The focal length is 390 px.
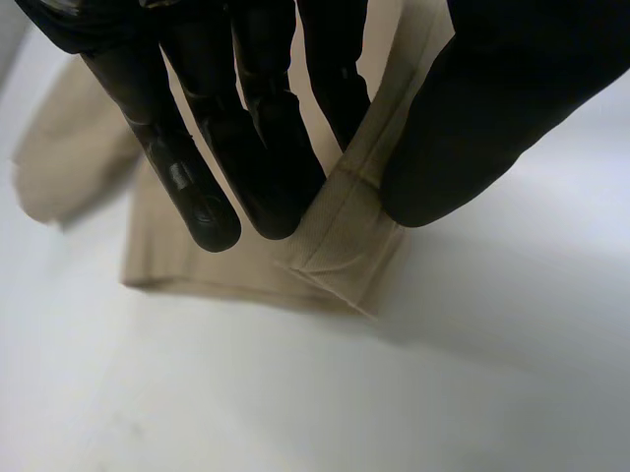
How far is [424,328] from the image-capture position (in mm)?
194

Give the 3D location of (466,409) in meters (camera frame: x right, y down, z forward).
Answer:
(0.069, 0.078, 0.177)

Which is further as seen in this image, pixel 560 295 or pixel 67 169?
pixel 67 169

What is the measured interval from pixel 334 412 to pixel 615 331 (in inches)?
5.27

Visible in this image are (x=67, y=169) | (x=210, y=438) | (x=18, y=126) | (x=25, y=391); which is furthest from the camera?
(x=18, y=126)

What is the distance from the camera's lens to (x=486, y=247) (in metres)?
0.20

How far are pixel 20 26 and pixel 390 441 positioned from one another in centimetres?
84.6

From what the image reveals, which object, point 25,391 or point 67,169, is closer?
point 25,391

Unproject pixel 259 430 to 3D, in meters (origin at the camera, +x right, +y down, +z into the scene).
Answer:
(-0.031, 0.104, 0.210)

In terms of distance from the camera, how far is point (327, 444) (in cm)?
19.4

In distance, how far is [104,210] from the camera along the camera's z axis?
345 millimetres

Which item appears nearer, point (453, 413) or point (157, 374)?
point (453, 413)

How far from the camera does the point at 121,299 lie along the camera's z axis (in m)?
0.29

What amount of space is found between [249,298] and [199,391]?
6.3 centimetres

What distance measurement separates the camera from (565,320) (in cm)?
17.3

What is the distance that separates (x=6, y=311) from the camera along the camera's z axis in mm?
382

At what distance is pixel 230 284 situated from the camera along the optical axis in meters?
0.25

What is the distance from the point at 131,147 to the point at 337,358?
10.93 inches

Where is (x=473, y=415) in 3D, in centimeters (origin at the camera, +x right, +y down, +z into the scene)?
(7.2, 8.0, 17.5)

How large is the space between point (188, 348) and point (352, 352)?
111 millimetres

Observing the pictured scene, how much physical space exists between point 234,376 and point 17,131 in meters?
0.53

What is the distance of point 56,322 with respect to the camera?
1.080 feet

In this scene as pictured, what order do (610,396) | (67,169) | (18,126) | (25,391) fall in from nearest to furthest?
(610,396)
(25,391)
(67,169)
(18,126)
